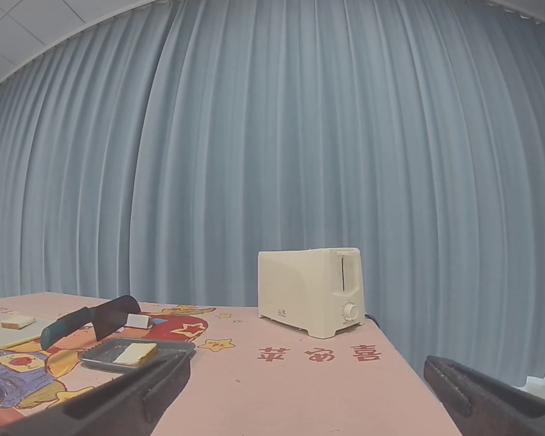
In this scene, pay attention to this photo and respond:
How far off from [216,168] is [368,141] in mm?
771

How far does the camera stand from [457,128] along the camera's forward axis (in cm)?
108.9

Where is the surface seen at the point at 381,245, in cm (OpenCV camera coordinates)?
(50.8, 12.6, 110.3)

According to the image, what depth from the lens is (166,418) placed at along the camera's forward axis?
19.0 cm

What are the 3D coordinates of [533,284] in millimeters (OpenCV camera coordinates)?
(1414, 344, 892)

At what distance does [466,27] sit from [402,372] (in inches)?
81.59

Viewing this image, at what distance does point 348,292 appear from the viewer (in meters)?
0.44

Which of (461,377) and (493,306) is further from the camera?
(493,306)

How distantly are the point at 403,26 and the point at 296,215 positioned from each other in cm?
138.4

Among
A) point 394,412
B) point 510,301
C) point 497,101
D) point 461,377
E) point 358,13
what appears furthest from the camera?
point 358,13

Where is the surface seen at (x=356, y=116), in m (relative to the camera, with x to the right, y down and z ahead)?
(0.416, -0.523, 1.191)

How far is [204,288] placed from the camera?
1200 millimetres

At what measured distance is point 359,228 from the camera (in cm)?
113.0

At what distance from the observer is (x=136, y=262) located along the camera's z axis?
4.130ft

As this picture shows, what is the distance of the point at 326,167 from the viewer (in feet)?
3.86

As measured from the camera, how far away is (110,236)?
1.33 meters

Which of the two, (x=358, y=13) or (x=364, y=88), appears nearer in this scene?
(x=364, y=88)

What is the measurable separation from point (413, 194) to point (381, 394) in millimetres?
1101

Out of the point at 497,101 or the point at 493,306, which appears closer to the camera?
the point at 493,306

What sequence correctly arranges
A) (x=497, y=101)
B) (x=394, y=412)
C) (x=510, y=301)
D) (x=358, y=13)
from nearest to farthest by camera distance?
(x=394, y=412) → (x=510, y=301) → (x=497, y=101) → (x=358, y=13)

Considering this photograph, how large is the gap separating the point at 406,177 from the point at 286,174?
1.941 ft

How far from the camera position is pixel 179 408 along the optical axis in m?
0.21

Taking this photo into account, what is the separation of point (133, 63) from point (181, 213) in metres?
1.18
